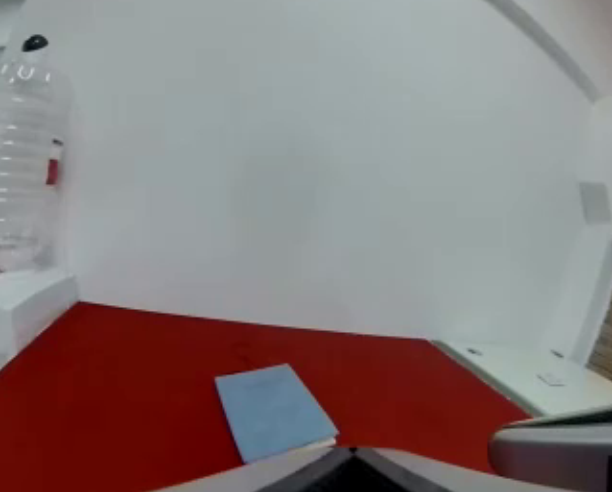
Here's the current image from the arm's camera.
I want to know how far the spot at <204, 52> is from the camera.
It's about 28.8 in away.
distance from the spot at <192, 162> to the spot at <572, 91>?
Around 66.0 in, point to point.
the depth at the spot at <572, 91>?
40.5 in, roughly.
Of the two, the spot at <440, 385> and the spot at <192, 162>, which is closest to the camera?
The spot at <440, 385> is closest.
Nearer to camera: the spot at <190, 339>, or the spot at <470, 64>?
Pretty sure it's the spot at <190, 339>.
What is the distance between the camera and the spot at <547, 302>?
That's 44.7 in.
